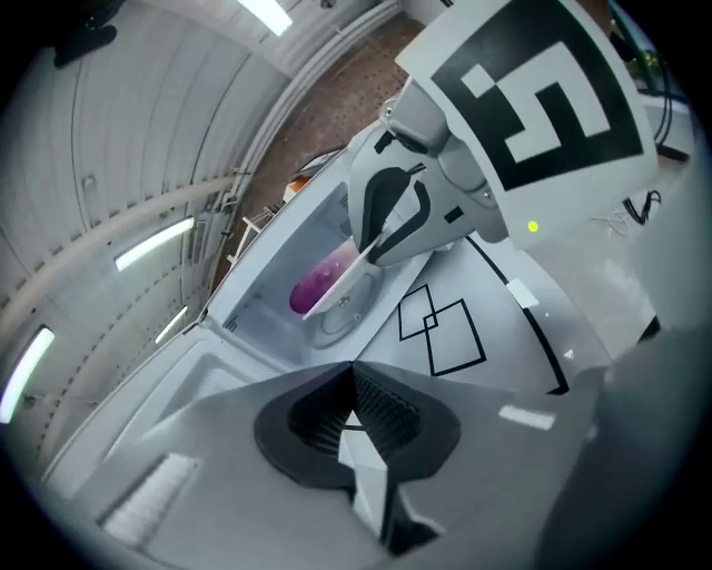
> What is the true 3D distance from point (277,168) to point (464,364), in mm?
3144 millimeters or so.
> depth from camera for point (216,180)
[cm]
It's roughly 195.0 centimeters from the lens.
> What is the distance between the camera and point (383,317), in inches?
Somewhere near 11.5 inches.
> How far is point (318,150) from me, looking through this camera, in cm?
Estimated at 208.2 centimeters.
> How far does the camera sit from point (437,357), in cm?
Looks like 17.1 centimeters.
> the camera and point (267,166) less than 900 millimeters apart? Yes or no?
no
